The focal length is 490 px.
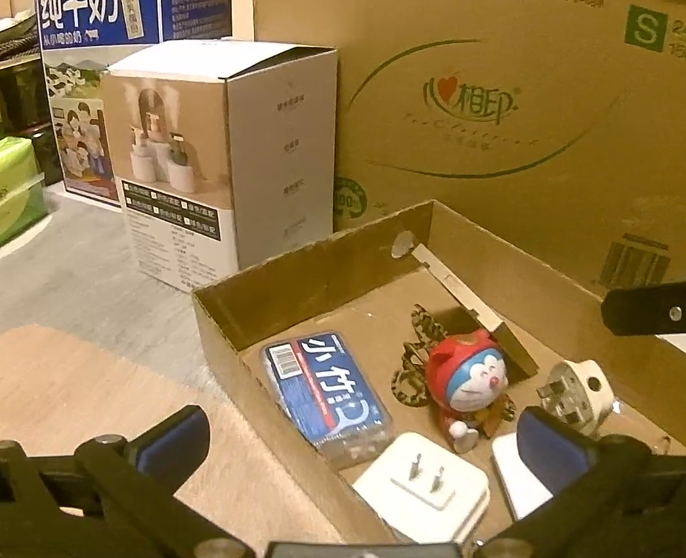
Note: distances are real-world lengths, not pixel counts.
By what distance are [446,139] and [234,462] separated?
274 millimetres

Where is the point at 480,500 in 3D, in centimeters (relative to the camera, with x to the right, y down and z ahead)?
(6.9, 11.1, 22.1)

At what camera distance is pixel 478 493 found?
218 mm

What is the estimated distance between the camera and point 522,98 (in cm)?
31.6

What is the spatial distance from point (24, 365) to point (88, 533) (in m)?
0.33

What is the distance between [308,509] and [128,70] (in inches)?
12.00

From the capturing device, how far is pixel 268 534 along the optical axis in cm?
22.8

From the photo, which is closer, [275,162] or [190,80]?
[190,80]

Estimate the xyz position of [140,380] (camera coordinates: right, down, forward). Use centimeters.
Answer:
(-13.9, 6.8, 31.1)

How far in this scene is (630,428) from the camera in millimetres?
277

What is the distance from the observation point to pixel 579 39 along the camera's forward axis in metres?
0.27

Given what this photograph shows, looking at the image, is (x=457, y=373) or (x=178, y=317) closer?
(x=457, y=373)

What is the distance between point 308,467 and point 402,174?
0.26m

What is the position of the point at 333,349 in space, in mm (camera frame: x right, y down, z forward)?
(-6, 43, 294)

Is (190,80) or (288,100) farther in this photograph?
(288,100)

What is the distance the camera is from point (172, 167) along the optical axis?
0.32m

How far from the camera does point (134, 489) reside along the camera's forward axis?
0.241 feet

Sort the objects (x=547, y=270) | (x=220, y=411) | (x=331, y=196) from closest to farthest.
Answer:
(x=220, y=411), (x=547, y=270), (x=331, y=196)

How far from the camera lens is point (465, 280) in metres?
0.39

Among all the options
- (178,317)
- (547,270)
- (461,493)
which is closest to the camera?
(461,493)

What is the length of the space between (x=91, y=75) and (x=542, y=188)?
43.5cm

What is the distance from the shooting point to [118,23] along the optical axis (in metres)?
0.37

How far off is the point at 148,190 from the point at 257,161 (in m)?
0.10
